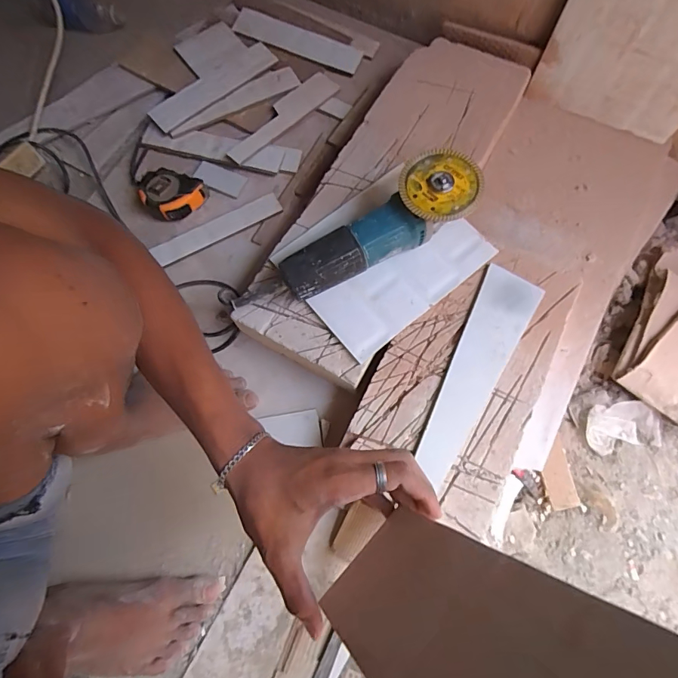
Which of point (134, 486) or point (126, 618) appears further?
point (134, 486)

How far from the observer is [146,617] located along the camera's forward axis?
513 mm

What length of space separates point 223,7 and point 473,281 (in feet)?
2.354

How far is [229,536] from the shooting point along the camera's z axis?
1.879 feet

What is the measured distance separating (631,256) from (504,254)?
0.812 feet

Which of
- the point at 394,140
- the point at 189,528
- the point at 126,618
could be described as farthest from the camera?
the point at 394,140

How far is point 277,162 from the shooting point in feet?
2.359

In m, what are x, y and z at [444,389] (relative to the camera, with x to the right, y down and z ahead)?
(0.132, 0.064, 0.532)

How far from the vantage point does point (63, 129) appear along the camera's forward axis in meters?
0.739

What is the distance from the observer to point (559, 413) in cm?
59.6

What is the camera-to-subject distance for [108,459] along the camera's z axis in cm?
58.8

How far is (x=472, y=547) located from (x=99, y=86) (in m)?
0.923

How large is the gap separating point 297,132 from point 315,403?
470 millimetres

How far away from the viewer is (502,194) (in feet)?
2.271

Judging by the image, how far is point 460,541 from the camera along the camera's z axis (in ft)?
0.884

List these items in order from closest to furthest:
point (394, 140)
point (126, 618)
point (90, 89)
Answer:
point (126, 618), point (394, 140), point (90, 89)

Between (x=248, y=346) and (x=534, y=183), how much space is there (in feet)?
1.766

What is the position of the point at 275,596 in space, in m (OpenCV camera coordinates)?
(-0.081, 0.329, 0.542)

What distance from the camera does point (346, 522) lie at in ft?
1.818

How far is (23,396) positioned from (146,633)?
45.7 cm

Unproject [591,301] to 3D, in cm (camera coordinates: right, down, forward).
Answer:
(38.4, -5.7, 64.3)

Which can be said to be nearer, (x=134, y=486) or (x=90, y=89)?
(x=134, y=486)

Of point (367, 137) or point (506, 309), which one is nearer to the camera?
point (506, 309)
